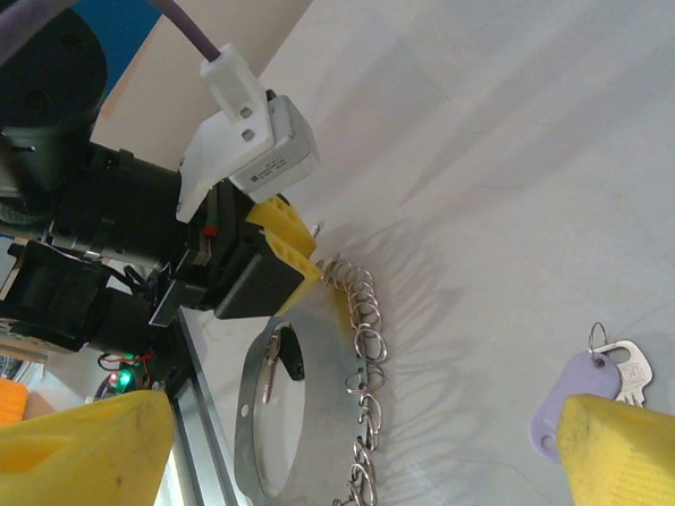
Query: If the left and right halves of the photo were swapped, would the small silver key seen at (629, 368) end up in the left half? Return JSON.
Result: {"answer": "yes"}
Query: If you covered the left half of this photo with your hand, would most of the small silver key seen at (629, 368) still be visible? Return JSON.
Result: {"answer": "yes"}
